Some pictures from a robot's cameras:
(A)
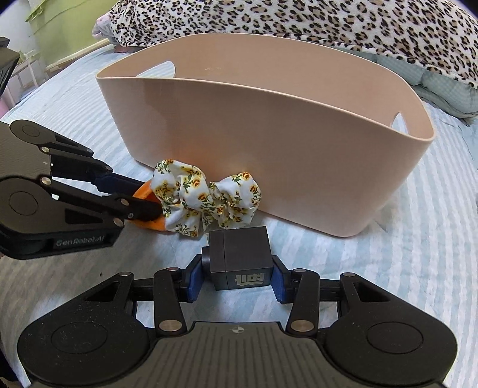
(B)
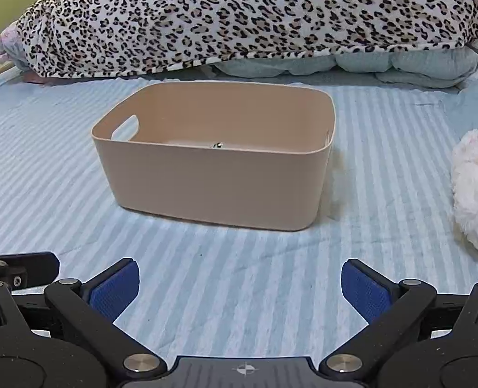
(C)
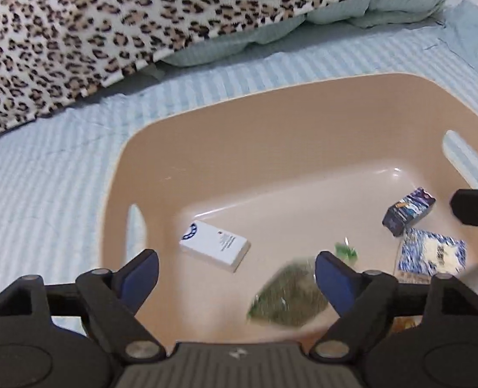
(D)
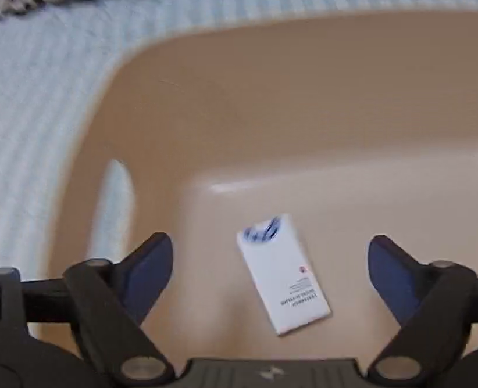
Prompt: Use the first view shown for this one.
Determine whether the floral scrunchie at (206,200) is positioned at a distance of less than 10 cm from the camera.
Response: No

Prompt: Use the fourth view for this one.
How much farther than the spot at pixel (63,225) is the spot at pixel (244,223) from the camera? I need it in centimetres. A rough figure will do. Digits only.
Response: 12

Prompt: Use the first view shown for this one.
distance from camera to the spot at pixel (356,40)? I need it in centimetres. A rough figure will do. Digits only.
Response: 35

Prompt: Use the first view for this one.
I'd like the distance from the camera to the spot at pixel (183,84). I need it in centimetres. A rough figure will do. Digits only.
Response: 11

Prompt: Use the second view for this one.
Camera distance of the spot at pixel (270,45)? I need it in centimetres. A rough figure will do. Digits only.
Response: 73

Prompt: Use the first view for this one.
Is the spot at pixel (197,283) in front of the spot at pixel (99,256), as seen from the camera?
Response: Yes

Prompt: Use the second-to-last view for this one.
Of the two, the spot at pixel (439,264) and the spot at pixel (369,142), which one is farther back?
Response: spot at pixel (369,142)

